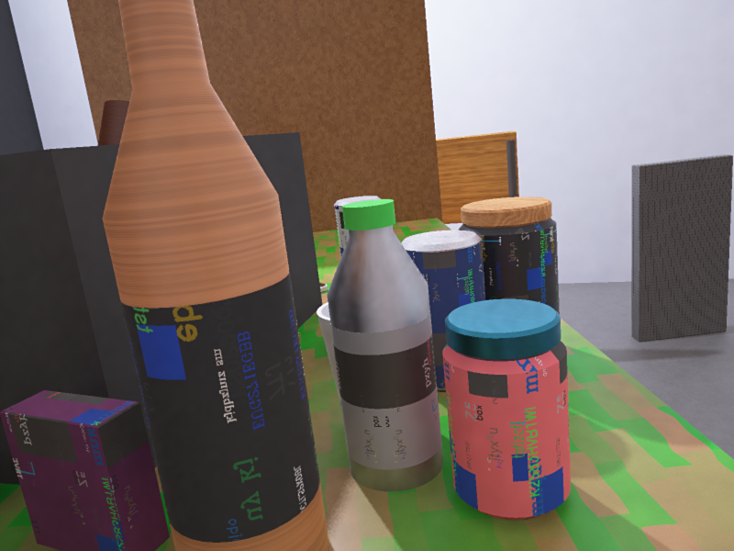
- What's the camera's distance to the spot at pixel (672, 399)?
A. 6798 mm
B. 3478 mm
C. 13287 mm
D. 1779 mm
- D.
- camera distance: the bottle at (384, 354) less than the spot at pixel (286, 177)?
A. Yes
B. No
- A.
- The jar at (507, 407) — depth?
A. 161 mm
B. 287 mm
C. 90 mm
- B.
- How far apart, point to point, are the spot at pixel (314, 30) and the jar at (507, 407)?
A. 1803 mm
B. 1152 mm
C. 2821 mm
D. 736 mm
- B.
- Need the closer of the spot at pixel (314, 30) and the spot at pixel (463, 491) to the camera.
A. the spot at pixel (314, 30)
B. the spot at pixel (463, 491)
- B.
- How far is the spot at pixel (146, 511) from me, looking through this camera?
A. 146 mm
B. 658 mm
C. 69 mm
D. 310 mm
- D.
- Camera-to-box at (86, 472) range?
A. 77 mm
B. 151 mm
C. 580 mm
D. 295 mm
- D.
